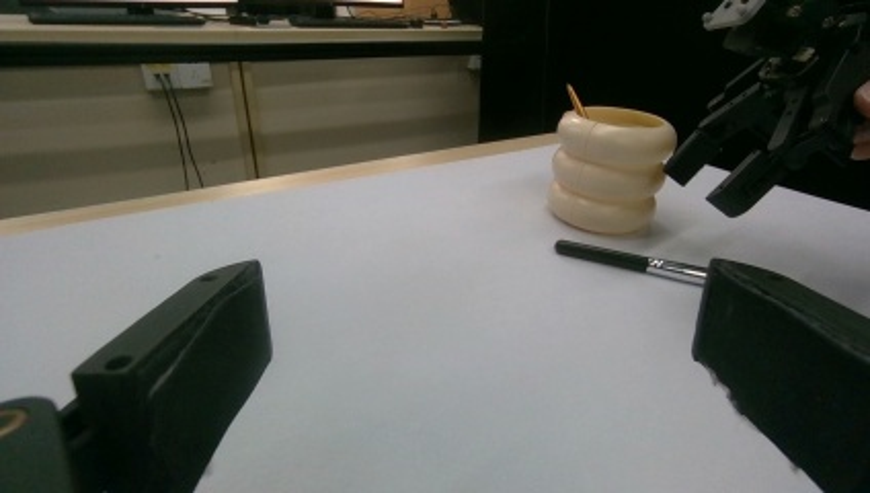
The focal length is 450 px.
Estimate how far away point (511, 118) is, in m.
1.581
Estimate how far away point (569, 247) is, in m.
0.373
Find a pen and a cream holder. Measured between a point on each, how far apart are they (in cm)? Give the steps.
Pen: pixel (678, 272), depth ≈ 34.9 cm
Cream holder: pixel (618, 142), depth ≈ 36.7 cm
Offset across the image ≈ 11.3 cm
Depth offset = 36.7 - 34.9 = 1.8 cm
Total distance = √(offset across the image² + depth offset²) = √(11.3² + 1.8²) = 11.4 cm
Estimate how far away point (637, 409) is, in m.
0.236
